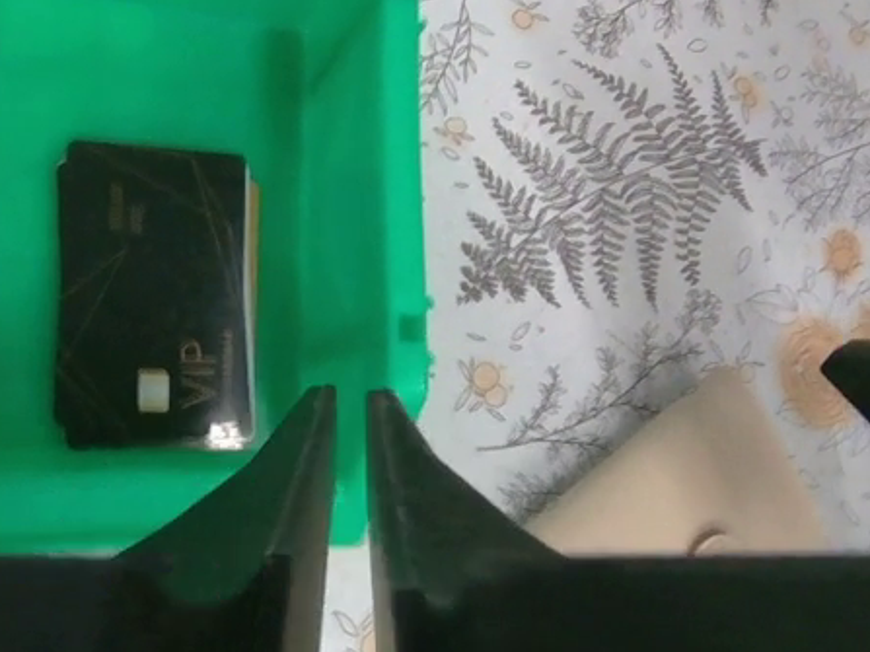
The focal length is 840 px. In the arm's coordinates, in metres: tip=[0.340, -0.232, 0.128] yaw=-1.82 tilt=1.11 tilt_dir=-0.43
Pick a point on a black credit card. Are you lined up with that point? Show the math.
Black credit card: at (156, 215)
Where the gripper would land if it went straight down: (229, 430)
Error right in the picture ≈ -0.025 m
Error up in the picture ≈ 0.064 m
Picture right, in the arm's axes = (cos(yaw), sin(yaw)) = (cos(-1.82), sin(-1.82)) = (-0.247, -0.969)
Picture up, in the arm's axes = (-sin(yaw), cos(yaw)) = (0.969, -0.247)
Move = error right * picture right + error up * picture up = -0.025 * (-0.247, -0.969) + 0.064 * (0.969, -0.247) = (0.068, 0.008) m
Target = tip + move = (0.340, -0.232) + (0.068, 0.008) = (0.408, -0.224) m
Length of the move = sqrt(0.068^2 + 0.008^2) = 0.068 m
Lined up (within 0.02 m)? 0.068 >= 0.02, so no
